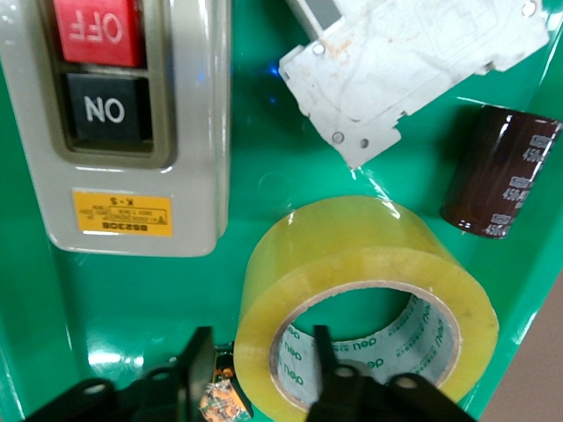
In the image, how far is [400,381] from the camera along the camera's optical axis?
108mm

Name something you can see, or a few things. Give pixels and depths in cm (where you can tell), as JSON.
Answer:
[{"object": "grey switch box", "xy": [133, 123], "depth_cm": 9.4}, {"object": "white breaker", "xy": [413, 66], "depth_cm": 10.7}, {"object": "tape", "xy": [365, 291]}, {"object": "dark cylindrical capacitor", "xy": [501, 180], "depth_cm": 13.3}]

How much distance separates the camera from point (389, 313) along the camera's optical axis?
0.645 feet

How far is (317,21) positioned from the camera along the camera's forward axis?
0.101 meters

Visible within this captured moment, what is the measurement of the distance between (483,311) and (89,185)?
0.490 ft

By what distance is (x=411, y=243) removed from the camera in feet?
0.419

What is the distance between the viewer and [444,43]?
0.104 metres

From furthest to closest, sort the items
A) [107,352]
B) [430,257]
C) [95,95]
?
[107,352], [430,257], [95,95]

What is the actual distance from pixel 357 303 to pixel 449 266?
7.8 centimetres

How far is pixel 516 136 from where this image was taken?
0.418 ft

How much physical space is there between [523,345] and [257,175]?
20.1 cm

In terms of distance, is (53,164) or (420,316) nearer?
(53,164)

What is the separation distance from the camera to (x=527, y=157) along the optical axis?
0.128 m

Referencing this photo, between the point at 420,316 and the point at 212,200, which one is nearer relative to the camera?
the point at 212,200

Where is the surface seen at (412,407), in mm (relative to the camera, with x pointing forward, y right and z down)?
(96, 36, 55)

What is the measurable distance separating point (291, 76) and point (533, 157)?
0.097 m

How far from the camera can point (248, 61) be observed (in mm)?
135

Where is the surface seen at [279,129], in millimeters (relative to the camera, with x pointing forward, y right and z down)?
(147, -2, -37)
